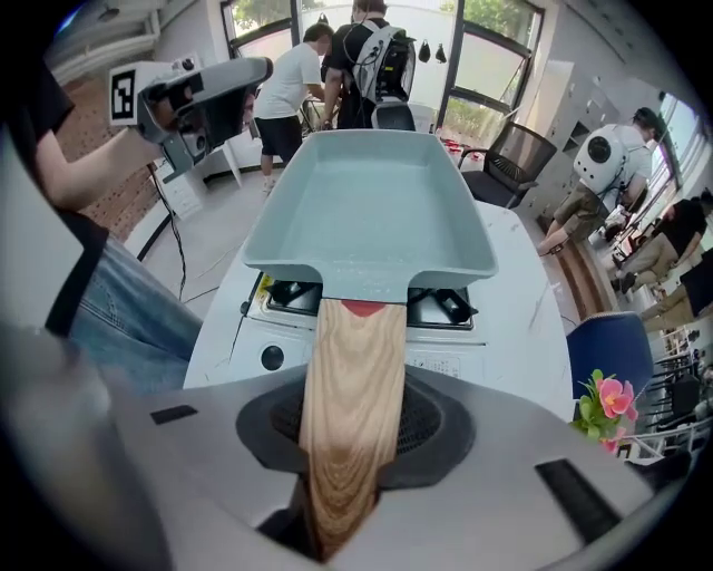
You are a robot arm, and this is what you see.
Prompt: What distance separates the spot at pixel (489, 221) from the camera?
Response: 0.34 m

Prompt: the depth at the spot at pixel (206, 243)?
Response: 1.43 m

Prompt: What's the z-distance of the spot at pixel (223, 245) from the camera?
Response: 1.40 m

